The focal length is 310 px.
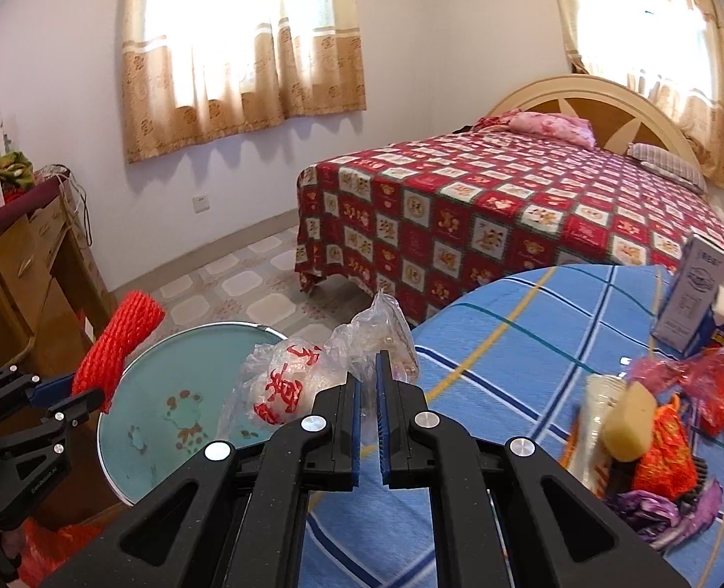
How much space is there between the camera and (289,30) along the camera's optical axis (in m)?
1.18

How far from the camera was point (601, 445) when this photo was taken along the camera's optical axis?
134 millimetres

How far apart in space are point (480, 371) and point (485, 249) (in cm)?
46.2

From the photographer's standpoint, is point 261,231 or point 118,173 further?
point 261,231

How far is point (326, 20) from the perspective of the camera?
4.455 feet

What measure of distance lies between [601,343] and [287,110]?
1774 millimetres

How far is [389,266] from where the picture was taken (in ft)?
2.94

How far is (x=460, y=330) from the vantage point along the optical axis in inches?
10.37

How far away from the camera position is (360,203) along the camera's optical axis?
0.86m

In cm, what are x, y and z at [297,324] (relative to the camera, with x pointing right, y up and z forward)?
(-25.5, -12.0, 120.2)

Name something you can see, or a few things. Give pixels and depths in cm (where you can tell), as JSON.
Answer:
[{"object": "white carton", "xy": [689, 302]}, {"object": "bed", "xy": [493, 207], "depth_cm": 57.1}, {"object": "desk", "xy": [518, 337], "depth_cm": 25.0}, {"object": "wooden dresser", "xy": [26, 277]}]

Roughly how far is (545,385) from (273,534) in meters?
0.23

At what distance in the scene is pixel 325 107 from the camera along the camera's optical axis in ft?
5.51

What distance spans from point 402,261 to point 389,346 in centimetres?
73.7

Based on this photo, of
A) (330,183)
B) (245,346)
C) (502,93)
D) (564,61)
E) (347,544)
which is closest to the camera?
(347,544)

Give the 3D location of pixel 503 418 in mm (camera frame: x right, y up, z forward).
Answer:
(100, -89, 190)

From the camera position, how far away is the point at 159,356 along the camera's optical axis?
285 mm

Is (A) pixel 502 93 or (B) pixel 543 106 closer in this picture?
(B) pixel 543 106
